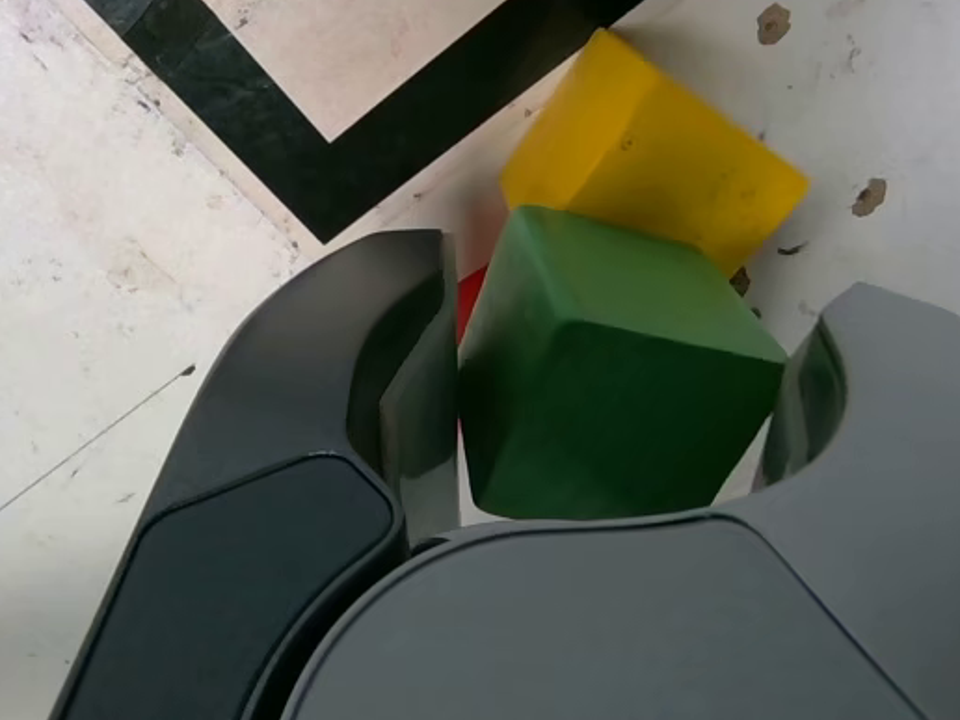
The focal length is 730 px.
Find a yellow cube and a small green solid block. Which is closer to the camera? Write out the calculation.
Yellow cube: pixel (627, 151), depth ~ 12.4 cm
Small green solid block: pixel (618, 374), depth ~ 9.9 cm
Depths: 9.9 < 12.4
Closer to the camera: small green solid block
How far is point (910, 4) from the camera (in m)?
0.15
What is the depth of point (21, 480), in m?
0.21
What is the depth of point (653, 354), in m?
0.10
